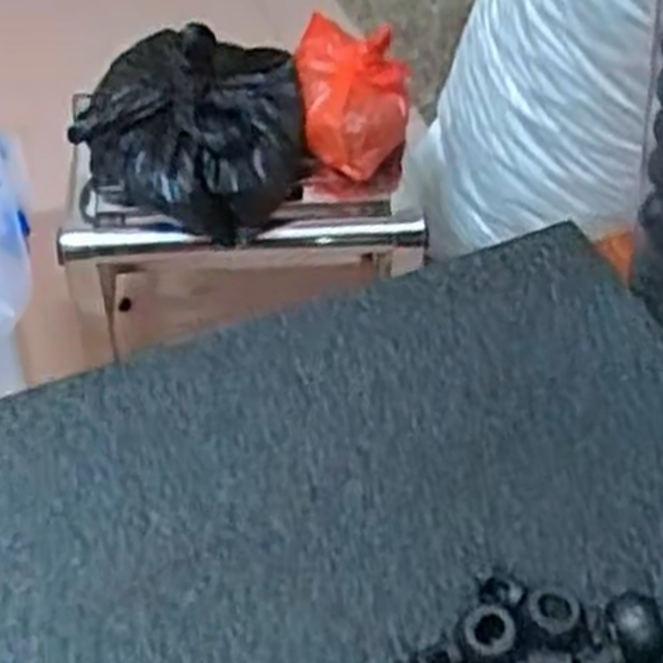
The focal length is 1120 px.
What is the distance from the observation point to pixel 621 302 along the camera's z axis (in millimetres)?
396

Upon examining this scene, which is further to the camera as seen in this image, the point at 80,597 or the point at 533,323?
the point at 533,323

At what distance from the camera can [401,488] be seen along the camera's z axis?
1.152 feet

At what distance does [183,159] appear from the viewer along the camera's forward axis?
2.744 feet

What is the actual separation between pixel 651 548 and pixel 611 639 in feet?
0.13

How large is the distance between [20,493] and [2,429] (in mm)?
25

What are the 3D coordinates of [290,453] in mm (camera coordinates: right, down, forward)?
(-13, 38, 353)

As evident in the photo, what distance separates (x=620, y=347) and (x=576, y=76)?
0.53 metres

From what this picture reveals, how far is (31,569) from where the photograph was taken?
0.33 meters

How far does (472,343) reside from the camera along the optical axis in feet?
1.26

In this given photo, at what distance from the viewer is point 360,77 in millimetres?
909

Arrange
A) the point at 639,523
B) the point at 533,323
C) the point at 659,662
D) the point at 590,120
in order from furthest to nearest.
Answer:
1. the point at 590,120
2. the point at 533,323
3. the point at 639,523
4. the point at 659,662

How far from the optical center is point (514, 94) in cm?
91.6

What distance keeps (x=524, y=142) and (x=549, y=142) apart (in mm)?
34

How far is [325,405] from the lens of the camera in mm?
366

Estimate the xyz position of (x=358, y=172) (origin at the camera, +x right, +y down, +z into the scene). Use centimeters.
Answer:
(2.2, -13.0, 90.2)

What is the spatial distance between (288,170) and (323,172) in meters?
0.03

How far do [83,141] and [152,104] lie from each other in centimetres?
6.8

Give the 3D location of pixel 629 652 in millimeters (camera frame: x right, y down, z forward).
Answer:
(80, 86, 309)

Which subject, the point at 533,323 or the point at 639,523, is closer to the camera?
the point at 639,523

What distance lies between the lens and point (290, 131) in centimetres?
88.7

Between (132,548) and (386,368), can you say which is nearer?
(132,548)

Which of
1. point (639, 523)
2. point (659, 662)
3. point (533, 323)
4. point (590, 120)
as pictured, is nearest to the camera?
point (659, 662)
